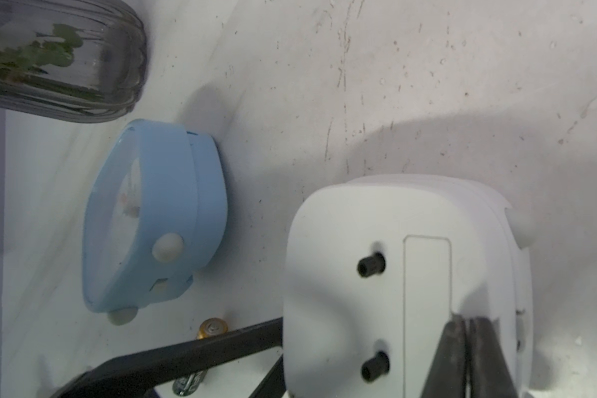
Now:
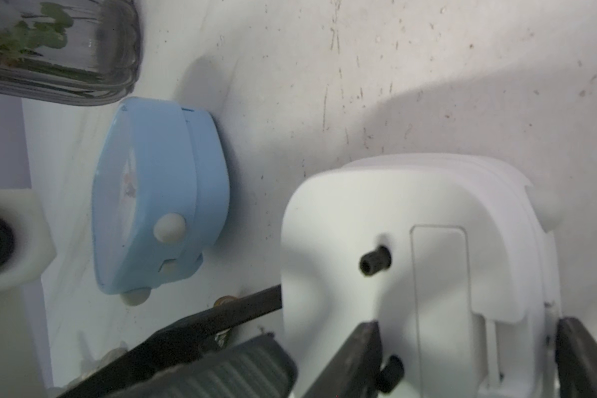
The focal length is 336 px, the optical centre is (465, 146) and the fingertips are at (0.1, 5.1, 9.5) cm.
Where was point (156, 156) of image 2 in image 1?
[159, 176]
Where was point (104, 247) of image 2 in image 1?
[95, 265]
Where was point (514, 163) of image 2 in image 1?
[497, 189]
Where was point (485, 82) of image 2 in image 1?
[477, 126]
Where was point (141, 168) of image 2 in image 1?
[144, 187]
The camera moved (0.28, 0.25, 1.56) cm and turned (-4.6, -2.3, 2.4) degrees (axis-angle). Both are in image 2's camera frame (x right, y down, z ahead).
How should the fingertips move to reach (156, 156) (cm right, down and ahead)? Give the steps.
Match in image 1: (159, 176)
Lens distortion: small
With the camera's turn undone = (159, 176) rotated by (4.6, 2.3, -2.4) degrees = (185, 160)
Disparity in x = 185 − 156 = 29 px
Pixels from centre = 185 − 465 = -280 px
Depth = (focal length × move right − pixels from centre × move ahead) / disparity = (336 × 0.28 − (-280) × 1.56) / 29 = (94.08 − (-436.8)) / 29 = 530.88 / 29 = 18.3 cm
Right of the camera = (x − centre x) × depth / focal length = (156 − 465) × 18.3 / 336 = -16.8 cm
Down from the camera = (y − centre y) × depth / focal length = (156 − 146) × 18.3 / 336 = 0.5 cm
From the fingertips = (right, down, depth) − fingertips = (-16.8, 0.5, 18.3) − (0.1, 5.1, 9.5) = (-16.9, -4.6, 8.8) cm
Between the fingers? no
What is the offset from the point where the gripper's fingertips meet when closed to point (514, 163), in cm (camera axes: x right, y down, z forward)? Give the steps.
Match in image 1: (497, 189)
Lens distortion: small
With the camera's turn undone = (497, 189) rotated by (4.6, 2.3, -2.4) degrees = (512, 160)
Disparity in y = 160 − 163 = -3 px, too small to triangulate
Estimated depth ≈ 11.9 cm
Right of the camera = (x − centre x) × depth / focal length = (514 − 465) × 11.9 / 336 = 1.7 cm
Down from the camera = (y − centre y) × depth / focal length = (163 − 146) × 11.9 / 336 = 0.6 cm
From the fingertips = (right, down, depth) − fingertips = (1.7, 0.6, 11.9) − (0.1, 5.1, 9.5) = (1.6, -4.5, 2.4) cm
Between the fingers? no
